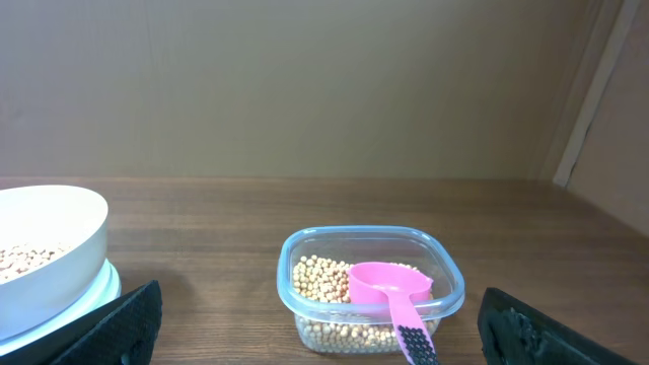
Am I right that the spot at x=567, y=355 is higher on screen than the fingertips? No.
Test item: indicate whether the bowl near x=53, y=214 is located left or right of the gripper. Left.
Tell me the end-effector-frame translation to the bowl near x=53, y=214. Left by 28.0 cm, then down by 10.0 cm, then forward by 22.0 cm.
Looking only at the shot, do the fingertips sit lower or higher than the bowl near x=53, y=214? Lower.
